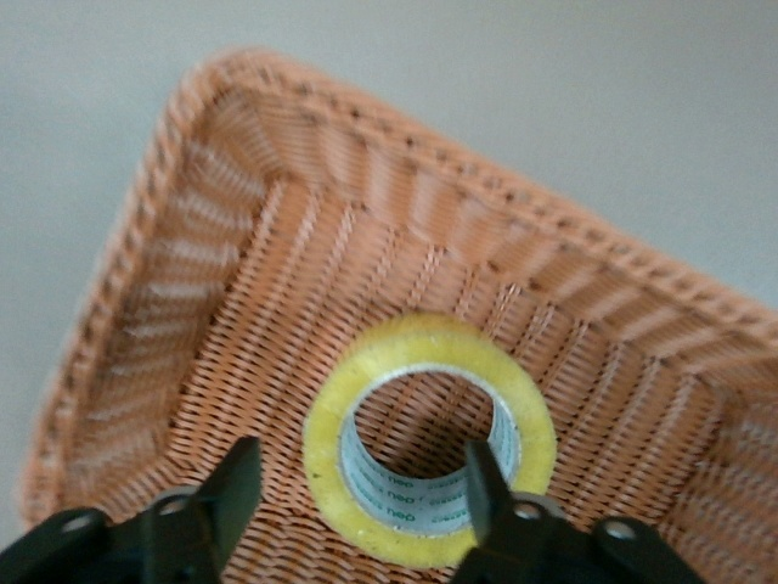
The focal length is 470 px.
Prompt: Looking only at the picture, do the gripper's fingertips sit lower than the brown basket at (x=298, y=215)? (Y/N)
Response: Y.

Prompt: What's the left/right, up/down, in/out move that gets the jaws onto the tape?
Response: Right by 17 mm, down by 49 mm and forward by 56 mm.

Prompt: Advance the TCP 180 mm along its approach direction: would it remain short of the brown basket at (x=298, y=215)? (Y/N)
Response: N.

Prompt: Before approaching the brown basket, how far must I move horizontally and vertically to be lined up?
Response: Left by 40 mm and up by 98 mm.

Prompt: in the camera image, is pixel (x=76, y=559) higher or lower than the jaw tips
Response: Lower.

